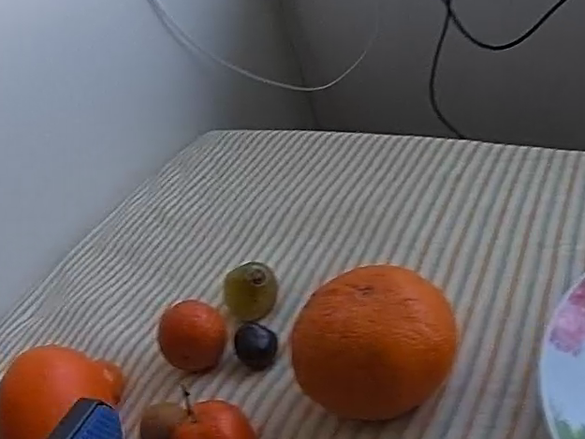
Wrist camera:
Prompt: With x increasing to the right across the image, is the x-coordinate of the green fruit located at (249, 292) less than that of the large orange located at (374, 339)?
A) no
B) yes
Response: B

Prompt: If paper is unrolled rightward across the image from beyond both, which of the green fruit located at (249, 292) or the large orange located at (374, 339) vanishes under it first?
A) the green fruit
B) the large orange
Response: A

